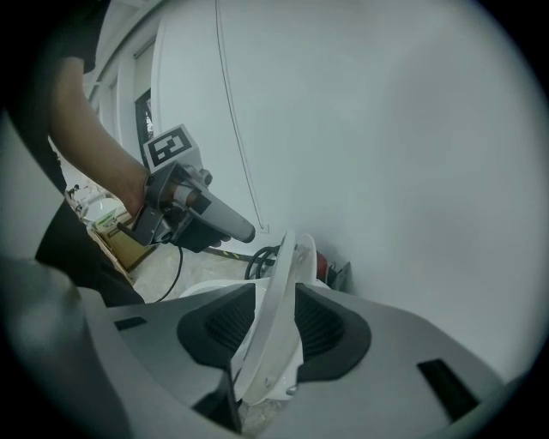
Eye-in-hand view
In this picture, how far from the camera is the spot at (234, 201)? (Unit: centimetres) Around 91 cm.
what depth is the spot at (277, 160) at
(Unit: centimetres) I'd say 71 cm.
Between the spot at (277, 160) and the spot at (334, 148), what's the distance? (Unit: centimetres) My estimate is 32 cm.
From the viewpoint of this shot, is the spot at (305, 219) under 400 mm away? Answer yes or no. No
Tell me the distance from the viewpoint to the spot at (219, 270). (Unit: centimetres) Roughly 109 cm.
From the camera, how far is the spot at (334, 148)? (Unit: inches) Roughly 24 in from the viewpoint.
